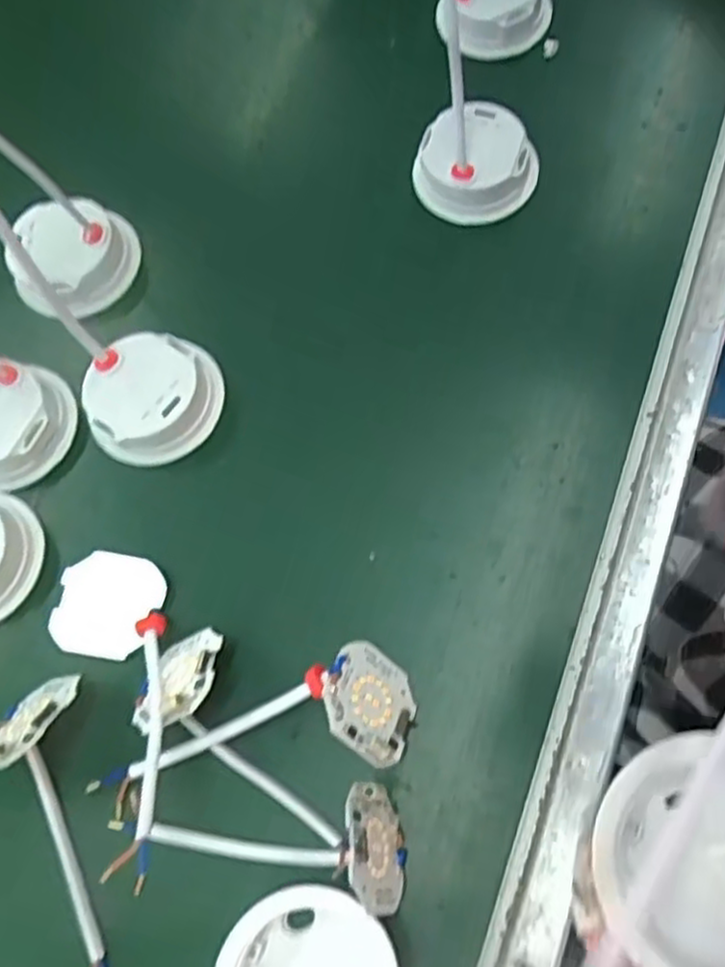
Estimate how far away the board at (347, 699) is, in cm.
31.1
